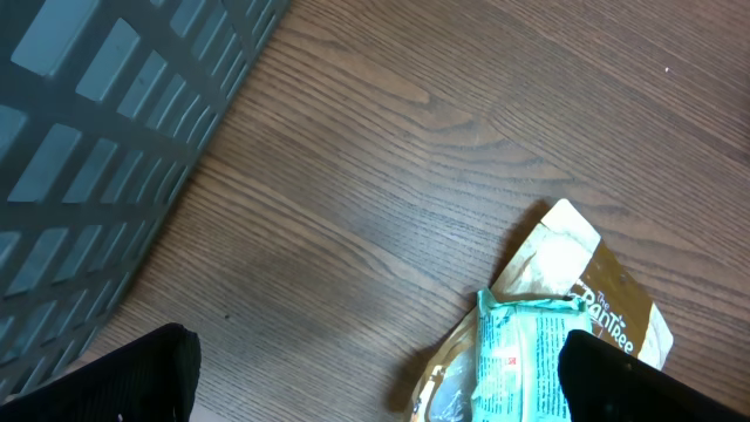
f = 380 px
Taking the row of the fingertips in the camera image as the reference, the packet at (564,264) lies above it.
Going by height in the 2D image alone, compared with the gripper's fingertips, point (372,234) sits higher.
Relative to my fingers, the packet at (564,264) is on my right.
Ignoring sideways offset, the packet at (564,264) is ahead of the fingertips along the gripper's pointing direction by 6.0 in.
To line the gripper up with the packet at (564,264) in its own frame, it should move 5.2 in to the right and 3.1 in down.
